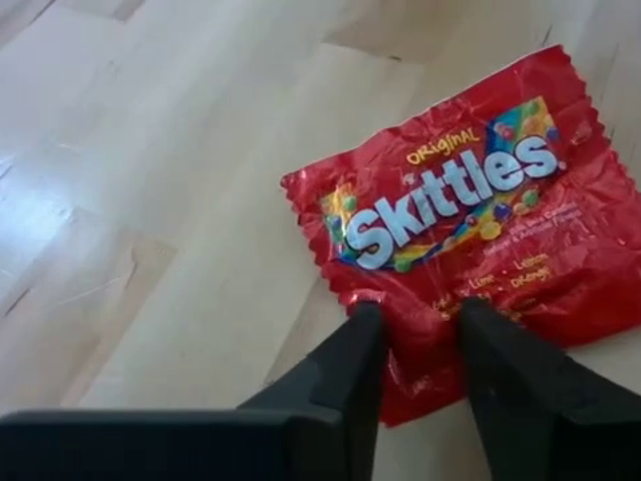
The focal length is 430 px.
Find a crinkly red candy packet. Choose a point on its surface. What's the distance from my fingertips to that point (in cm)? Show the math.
Where the fingertips would meet: pixel (424, 320), depth ≈ 11.0 cm
Crinkly red candy packet: pixel (482, 205), depth ≈ 10.4 cm
Ahead = object depth - fingertip depth = 10.4 - 11.0 = -0.6 cm
Right of the fingertips ≈ 1.3 cm
Down from the fingertips ≈ -2.8 cm
Total distance = √(ahead² + right² + down²) = √((-0.6)² + 1.3² + (-2.8)²) = 3.1 cm
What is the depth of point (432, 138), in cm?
10.7
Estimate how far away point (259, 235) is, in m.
0.117
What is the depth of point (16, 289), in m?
0.119
